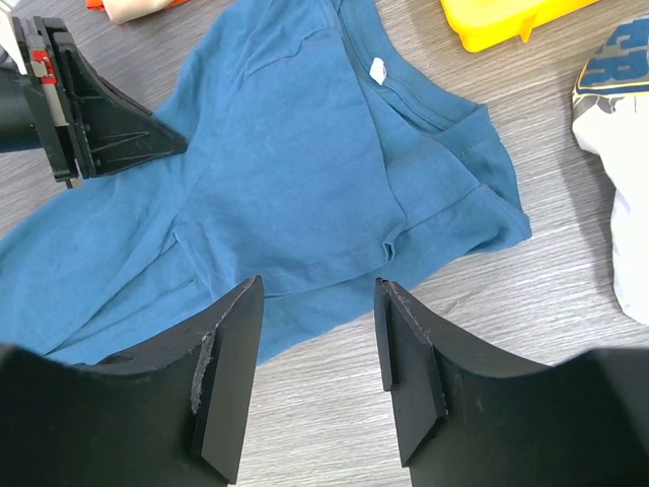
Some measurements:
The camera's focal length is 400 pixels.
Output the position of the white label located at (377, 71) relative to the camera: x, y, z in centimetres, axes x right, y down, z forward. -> 4.1, -13.5, 31.1
